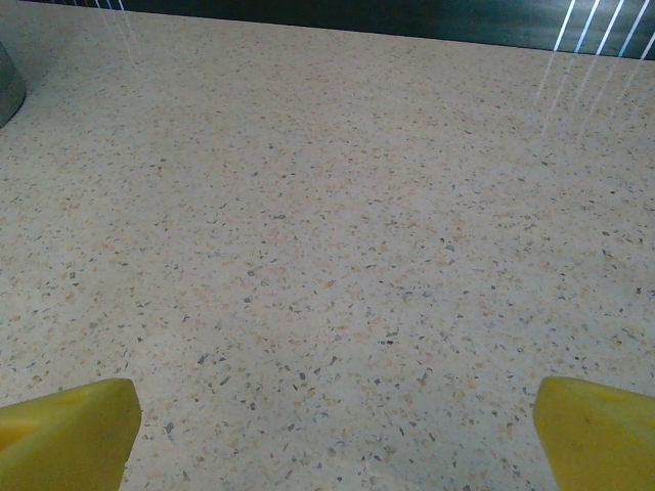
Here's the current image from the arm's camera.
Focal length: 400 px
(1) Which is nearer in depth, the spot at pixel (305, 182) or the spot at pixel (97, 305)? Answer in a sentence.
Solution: Between the spot at pixel (305, 182) and the spot at pixel (97, 305), the one that comes first in depth is the spot at pixel (97, 305).
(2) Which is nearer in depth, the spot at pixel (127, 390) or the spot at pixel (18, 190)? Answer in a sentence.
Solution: Between the spot at pixel (127, 390) and the spot at pixel (18, 190), the one that comes first in depth is the spot at pixel (127, 390).
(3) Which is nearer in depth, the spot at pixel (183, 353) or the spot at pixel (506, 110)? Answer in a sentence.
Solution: Between the spot at pixel (183, 353) and the spot at pixel (506, 110), the one that comes first in depth is the spot at pixel (183, 353).
